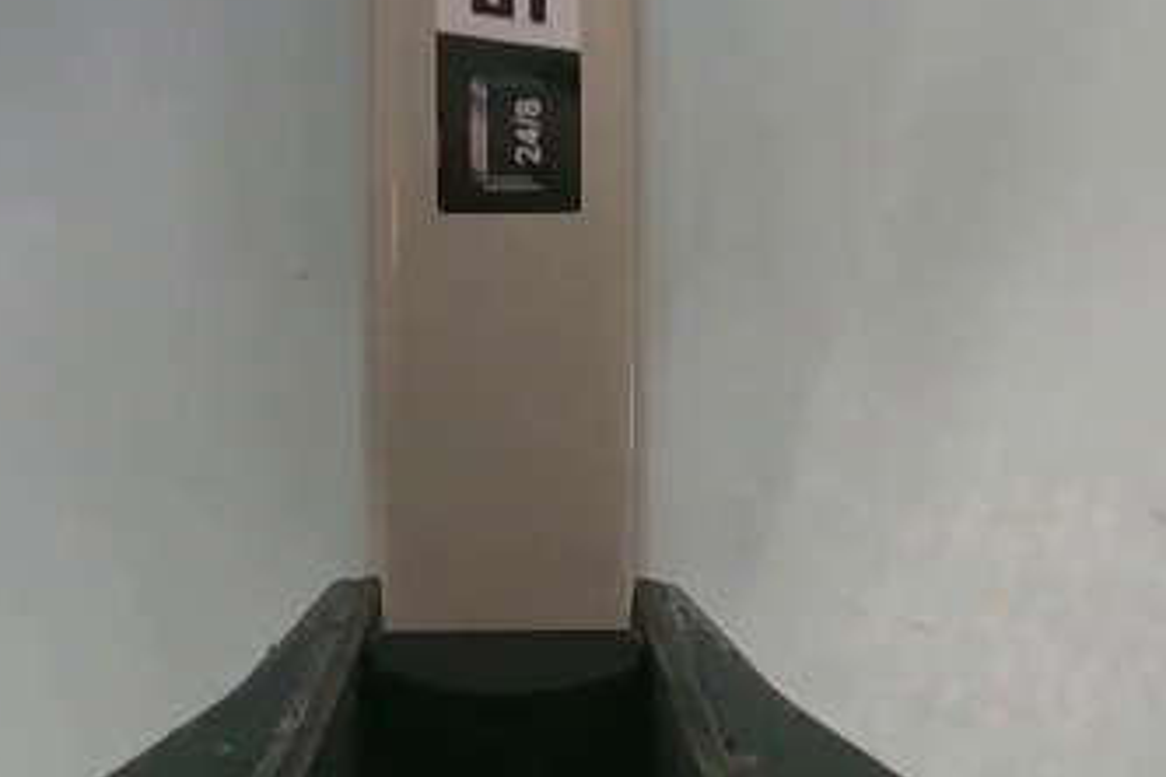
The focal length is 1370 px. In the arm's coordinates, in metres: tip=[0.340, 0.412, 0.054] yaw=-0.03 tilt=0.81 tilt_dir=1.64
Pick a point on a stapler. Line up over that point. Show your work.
Stapler: pixel (505, 309)
Where the gripper would land: (486, 587)
Error right in the image ~ 0.003 m
Error up in the image ~ 0.030 m
Image right, in the arm's axes = (cos(yaw), sin(yaw)) = (cos(-0.03), sin(-0.03)) = (1.000, -0.030)
Image up, in the arm's axes = (-sin(yaw), cos(yaw)) = (0.030, 1.000)
Move = error right * image right + error up * image up = 0.003 * (1.000, -0.030) + 0.030 * (0.030, 1.000) = (0.004, 0.030) m
Target = tip + move = (0.340, 0.412) + (0.004, 0.030) = (0.344, 0.442) m
Length of the move = sqrt(0.004**2 + 0.030**2) = 0.030 m
Lined up before moving (within 0.02 m)? 0.030 >= 0.02, so no
